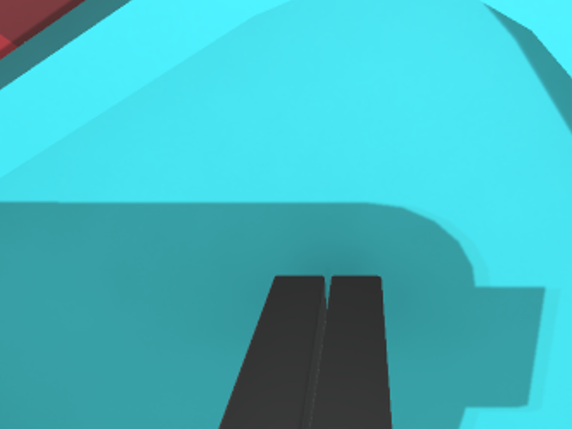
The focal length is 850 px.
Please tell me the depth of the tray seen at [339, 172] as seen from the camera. It's roughly 98 millimetres from the lens.
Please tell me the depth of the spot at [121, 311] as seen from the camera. It's roughly 115 millimetres from the lens.
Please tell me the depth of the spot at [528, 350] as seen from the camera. It's roughly 112 millimetres from the lens.
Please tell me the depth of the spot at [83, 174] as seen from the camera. It's roughly 102 millimetres from the lens.
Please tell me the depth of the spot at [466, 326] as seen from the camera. It's roughly 110 millimetres from the lens.
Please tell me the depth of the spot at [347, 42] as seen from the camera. It's roughly 89 millimetres from the lens.
